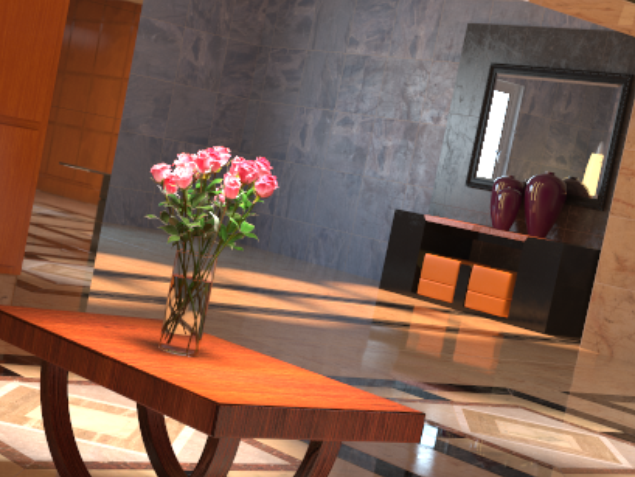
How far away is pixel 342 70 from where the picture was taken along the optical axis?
16752mm

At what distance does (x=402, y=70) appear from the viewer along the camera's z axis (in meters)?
16.0

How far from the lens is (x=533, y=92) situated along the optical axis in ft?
47.9

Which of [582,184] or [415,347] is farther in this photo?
[582,184]

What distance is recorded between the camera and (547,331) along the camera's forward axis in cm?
1323

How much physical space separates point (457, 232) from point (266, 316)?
499 centimetres

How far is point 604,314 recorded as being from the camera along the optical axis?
1244 centimetres

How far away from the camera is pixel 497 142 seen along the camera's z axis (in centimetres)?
1486

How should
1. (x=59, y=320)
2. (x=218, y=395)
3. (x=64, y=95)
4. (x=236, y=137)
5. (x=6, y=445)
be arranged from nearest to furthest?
(x=218, y=395), (x=59, y=320), (x=6, y=445), (x=64, y=95), (x=236, y=137)

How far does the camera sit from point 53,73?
740 cm

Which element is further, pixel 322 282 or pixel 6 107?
pixel 322 282

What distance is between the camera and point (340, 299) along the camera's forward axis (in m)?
12.7

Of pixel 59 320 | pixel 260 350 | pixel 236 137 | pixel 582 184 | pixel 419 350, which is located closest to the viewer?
pixel 59 320

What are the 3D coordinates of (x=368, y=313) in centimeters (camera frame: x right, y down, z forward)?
(43, 64, 1188)

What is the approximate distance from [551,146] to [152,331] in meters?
10.6

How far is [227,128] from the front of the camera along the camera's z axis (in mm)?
17811

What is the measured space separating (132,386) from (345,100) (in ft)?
43.8

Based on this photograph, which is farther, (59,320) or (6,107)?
(6,107)

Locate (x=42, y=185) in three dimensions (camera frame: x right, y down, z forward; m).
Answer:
(-1.51, -0.29, 7.49)

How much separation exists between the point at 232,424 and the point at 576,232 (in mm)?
11115

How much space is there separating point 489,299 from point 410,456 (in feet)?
25.9

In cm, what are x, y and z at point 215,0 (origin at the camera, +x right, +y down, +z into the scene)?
(-129, -298, 1734)

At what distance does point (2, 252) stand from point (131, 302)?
6.61 feet
